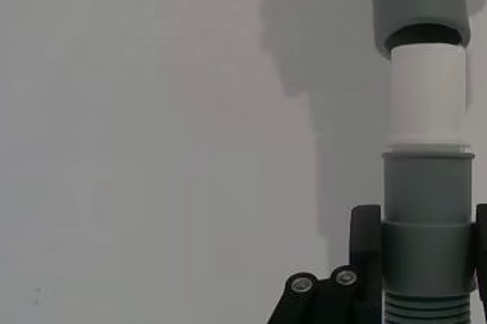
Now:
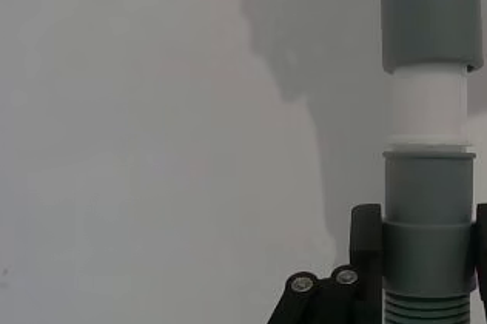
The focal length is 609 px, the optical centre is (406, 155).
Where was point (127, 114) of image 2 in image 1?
[152, 143]
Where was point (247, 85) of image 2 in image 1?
[265, 117]
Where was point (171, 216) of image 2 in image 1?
[190, 239]
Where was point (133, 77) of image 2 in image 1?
[159, 109]
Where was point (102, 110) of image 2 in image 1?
[129, 139]
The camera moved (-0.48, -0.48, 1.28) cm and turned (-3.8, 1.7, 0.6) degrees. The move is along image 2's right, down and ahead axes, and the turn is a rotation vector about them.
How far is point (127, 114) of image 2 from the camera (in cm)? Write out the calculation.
In image 1: (152, 143)
Lens distortion: small
Corrected for the turn = (152, 143) rotated by (3.8, -1.7, -0.6) degrees = (129, 105)
Shift in y = 105 - 114 = -9 px, too small to triangulate
Depth ≈ 25.7 cm
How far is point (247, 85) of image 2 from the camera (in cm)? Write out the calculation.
In image 1: (265, 117)
Lens distortion: small
Corrected for the turn = (265, 117) rotated by (3.8, -1.7, -0.6) degrees = (244, 77)
Shift in y = 77 - 85 = -8 px, too small to triangulate
Depth ≈ 26.2 cm
